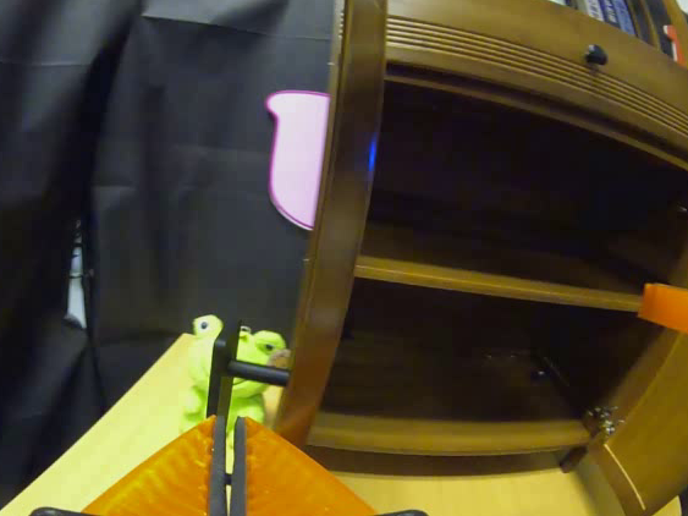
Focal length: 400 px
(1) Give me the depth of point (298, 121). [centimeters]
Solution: roughly 66.8 cm
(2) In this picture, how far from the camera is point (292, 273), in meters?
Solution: roughly 0.823 m
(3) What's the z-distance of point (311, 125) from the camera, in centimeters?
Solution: roughly 67.1 cm
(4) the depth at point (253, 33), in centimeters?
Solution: roughly 62.6 cm
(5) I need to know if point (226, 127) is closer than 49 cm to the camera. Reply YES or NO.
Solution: NO
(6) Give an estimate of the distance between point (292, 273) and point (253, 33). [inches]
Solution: roughly 22.2 in
